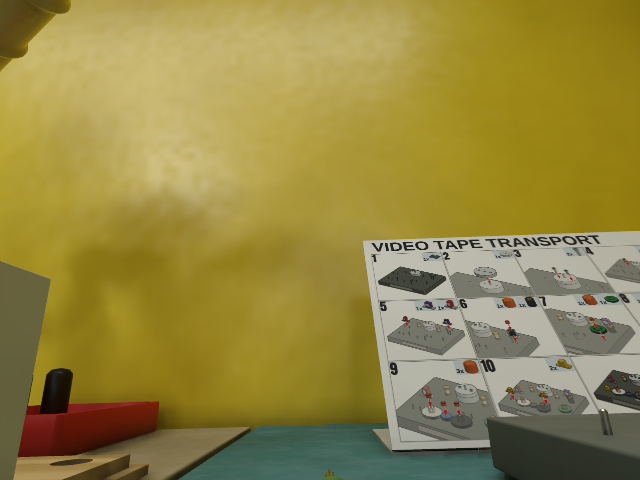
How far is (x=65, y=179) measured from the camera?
0.841 m

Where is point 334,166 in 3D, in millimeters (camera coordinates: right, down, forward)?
(30, -151, 836)

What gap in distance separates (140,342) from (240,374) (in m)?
0.191

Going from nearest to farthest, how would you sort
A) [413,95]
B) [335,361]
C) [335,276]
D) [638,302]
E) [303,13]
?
[638,302] < [335,361] < [335,276] < [413,95] < [303,13]

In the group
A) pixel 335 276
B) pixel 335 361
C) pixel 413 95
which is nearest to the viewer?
pixel 335 361

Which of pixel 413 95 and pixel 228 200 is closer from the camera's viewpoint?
pixel 228 200

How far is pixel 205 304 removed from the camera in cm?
75.0

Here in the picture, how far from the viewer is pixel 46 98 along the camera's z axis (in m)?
0.908

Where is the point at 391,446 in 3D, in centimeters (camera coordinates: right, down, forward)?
(6.8, 19.7, 38.9)

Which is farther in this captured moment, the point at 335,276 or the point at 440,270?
the point at 335,276

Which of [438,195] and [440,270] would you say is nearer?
[440,270]

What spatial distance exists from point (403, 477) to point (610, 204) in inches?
29.38

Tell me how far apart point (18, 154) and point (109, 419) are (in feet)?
2.154

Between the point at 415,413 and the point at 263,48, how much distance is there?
0.842m

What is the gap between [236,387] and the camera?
27.65 inches

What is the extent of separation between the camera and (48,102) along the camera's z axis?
0.904 meters

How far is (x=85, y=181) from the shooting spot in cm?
83.8

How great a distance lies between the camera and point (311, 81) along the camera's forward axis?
35.67 inches

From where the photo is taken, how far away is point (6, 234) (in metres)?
0.804

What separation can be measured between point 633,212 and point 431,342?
59.7 cm

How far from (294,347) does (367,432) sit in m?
0.210

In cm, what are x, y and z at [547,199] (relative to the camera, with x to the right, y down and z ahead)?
(44.7, -8.0, 80.2)

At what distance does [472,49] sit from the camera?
0.924 meters
